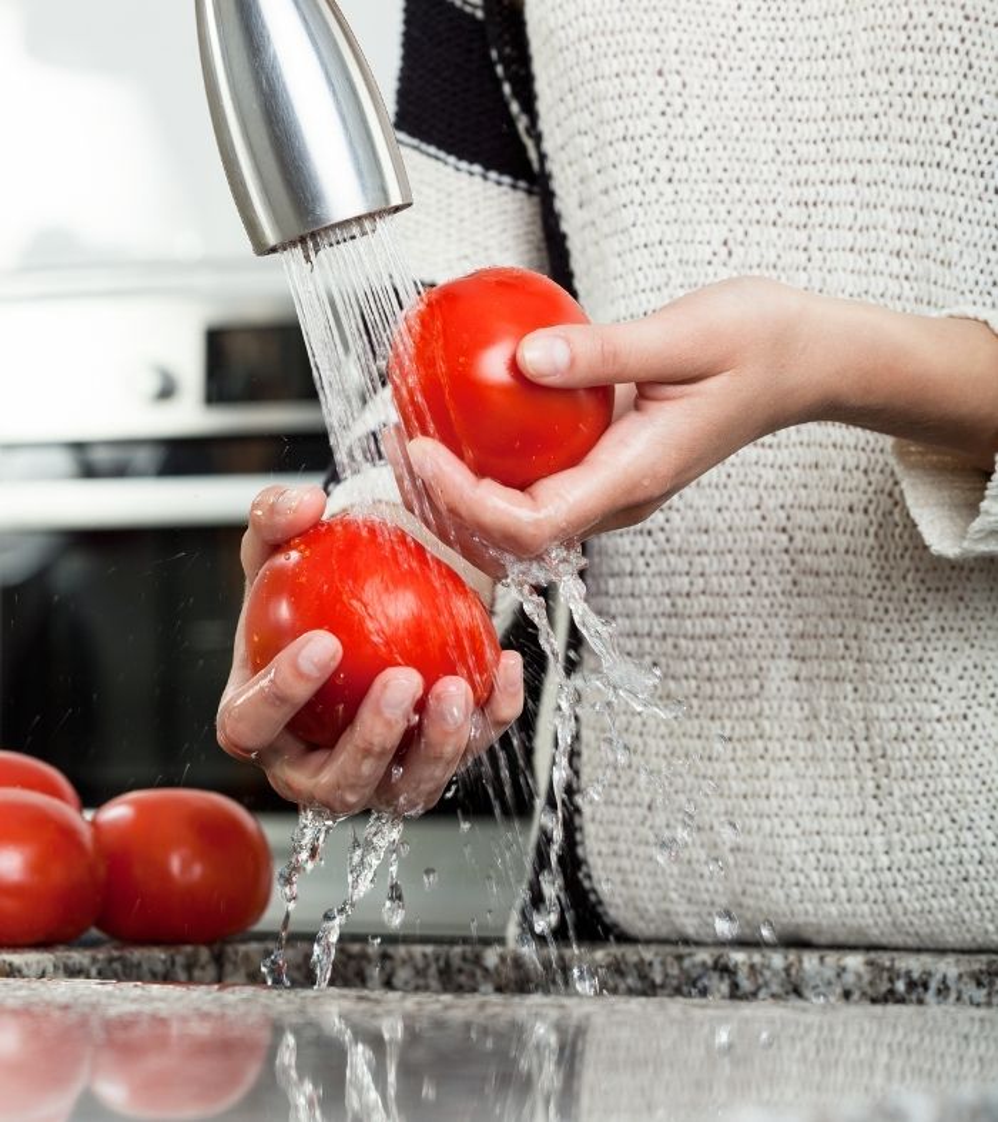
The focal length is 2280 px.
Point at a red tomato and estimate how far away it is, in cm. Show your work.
Position in the image: (368, 615)
Edges: (251, 595), (496, 640)
Apparent span = √((496 − 251)² + (640 − 595)²) = 249 px
Physical span ≈ 8.2 cm
Depth = focal length × physical span / apparent span = 2280 × 8.2 / 249 = 75.1 cm
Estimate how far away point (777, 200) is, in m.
0.932
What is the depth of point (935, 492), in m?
0.856
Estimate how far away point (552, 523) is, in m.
0.704
